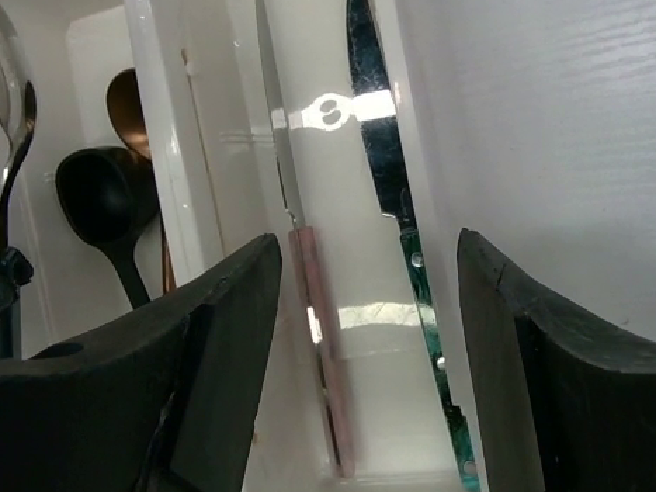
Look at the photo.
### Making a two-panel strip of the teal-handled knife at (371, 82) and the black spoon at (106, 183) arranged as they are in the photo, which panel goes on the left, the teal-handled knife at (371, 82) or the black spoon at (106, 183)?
The black spoon

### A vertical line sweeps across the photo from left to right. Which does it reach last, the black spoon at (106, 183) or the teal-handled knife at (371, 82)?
The teal-handled knife

